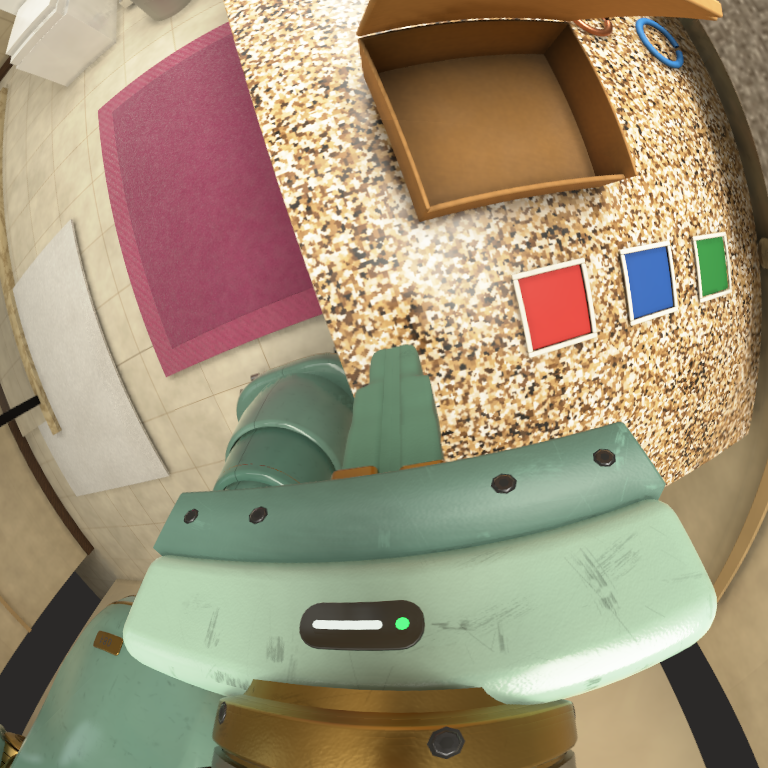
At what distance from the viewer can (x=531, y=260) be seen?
0.257 metres

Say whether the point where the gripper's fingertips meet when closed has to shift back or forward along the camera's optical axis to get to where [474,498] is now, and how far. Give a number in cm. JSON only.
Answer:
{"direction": "back", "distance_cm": 9.7}

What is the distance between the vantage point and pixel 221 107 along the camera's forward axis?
0.860 metres

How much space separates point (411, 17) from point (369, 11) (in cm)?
5.2

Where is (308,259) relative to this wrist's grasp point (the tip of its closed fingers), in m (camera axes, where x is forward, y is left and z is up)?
(0.109, 0.069, 0.095)

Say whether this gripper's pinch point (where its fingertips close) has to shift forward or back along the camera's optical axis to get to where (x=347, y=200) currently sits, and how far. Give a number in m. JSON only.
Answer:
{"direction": "forward", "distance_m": 0.092}

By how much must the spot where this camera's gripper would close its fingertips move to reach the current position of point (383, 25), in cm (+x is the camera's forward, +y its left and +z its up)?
(-2.6, 0.7, 22.1)

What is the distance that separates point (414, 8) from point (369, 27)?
42mm

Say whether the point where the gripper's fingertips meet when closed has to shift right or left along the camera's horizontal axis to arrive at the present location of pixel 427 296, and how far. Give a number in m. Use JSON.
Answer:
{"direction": "right", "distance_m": 0.030}

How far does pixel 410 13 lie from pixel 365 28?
3.3cm

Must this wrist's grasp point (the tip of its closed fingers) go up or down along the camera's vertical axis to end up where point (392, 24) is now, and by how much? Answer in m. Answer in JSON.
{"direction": "up", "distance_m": 0.226}

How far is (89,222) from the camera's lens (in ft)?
3.317

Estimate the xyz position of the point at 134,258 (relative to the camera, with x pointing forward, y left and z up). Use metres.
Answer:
(1.058, 1.036, 0.521)

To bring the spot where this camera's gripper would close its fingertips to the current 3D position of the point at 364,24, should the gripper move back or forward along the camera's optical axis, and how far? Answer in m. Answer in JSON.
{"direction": "back", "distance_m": 0.037}

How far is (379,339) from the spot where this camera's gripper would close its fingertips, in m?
0.135

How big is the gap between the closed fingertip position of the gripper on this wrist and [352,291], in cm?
14.0

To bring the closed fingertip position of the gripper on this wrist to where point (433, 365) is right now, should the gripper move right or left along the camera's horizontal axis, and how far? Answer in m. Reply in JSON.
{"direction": "right", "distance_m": 0.037}

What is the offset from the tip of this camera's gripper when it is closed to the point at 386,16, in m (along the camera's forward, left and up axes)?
(-0.046, 0.005, 0.198)

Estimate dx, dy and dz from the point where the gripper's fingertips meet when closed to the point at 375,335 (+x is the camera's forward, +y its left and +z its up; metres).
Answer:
(0.130, 0.014, 0.033)

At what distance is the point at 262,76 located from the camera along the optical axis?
7.88 inches
